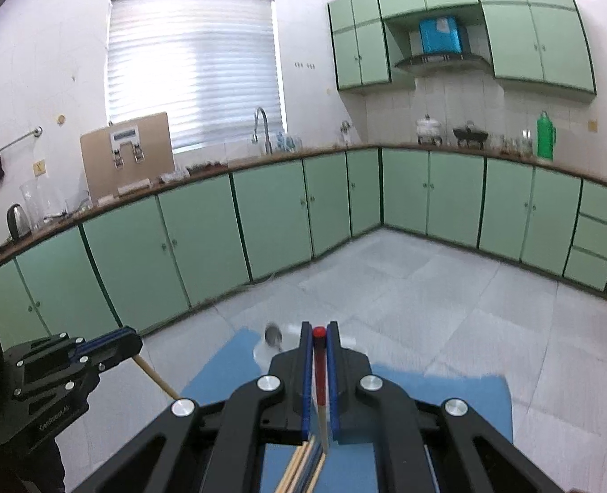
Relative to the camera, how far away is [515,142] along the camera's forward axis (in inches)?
53.24

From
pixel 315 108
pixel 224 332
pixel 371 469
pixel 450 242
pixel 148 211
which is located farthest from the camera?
pixel 315 108

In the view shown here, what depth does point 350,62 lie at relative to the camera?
2157 millimetres

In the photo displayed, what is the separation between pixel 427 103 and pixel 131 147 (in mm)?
2437

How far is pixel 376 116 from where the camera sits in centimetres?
265.4

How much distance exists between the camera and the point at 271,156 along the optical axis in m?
1.72

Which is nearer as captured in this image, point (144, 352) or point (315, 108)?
point (144, 352)

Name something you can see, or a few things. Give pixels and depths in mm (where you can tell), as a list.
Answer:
- red-topped chopstick (320, 400)
- pale stick (157, 379)
- blue mat (451, 386): 372 mm
- blurred metal spoon (274, 336): 383 mm

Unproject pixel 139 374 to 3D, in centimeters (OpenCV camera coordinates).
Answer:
(-82.8, 61.5, 106.9)

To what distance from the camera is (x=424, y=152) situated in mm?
1872

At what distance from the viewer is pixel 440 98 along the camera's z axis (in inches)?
79.79

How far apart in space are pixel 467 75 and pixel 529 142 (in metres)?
0.92

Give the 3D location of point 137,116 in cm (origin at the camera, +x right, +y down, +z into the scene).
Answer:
(-113.3, -89.6, 146.4)

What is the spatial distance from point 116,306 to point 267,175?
1142mm

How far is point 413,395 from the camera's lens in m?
0.37

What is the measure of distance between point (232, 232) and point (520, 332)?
5.460 feet

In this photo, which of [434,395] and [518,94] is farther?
[518,94]

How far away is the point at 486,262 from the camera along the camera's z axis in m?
1.66
